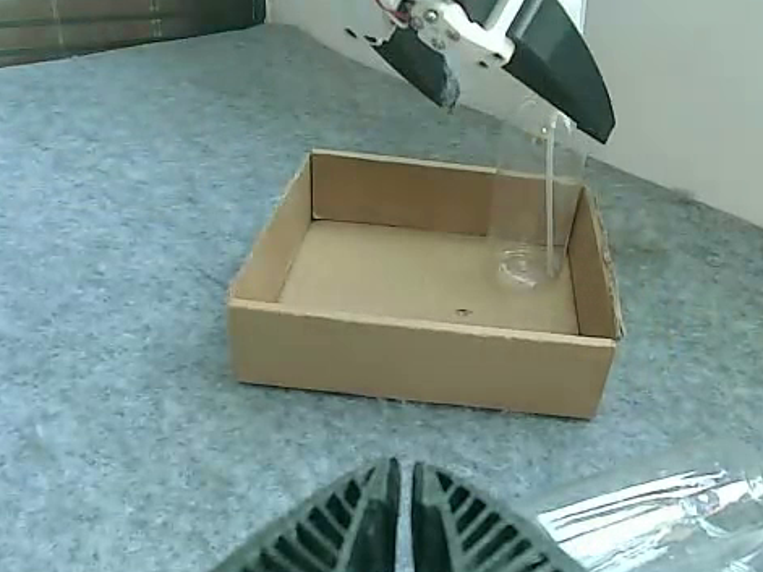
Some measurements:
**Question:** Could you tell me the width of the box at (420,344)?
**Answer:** 15.7 cm

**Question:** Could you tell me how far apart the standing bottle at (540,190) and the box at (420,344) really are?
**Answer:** 11.7 cm

